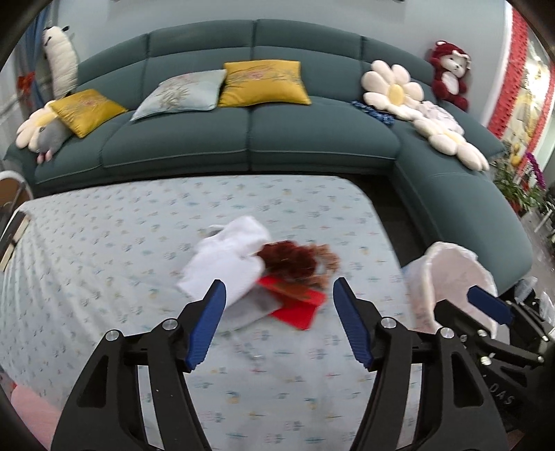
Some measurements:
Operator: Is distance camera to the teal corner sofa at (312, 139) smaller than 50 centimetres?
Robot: nope
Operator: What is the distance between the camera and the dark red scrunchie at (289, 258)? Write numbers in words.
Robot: twenty-eight centimetres
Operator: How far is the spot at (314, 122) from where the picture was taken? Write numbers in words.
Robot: eighty centimetres
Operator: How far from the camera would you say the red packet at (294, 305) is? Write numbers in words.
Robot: twenty-nine centimetres
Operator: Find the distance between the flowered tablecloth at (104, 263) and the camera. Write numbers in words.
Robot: twenty-nine centimetres
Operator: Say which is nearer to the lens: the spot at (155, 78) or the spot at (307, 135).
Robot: the spot at (307, 135)
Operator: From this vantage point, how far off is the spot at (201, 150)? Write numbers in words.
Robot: seventy-six centimetres
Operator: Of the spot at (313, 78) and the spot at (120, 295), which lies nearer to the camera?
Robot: the spot at (120, 295)
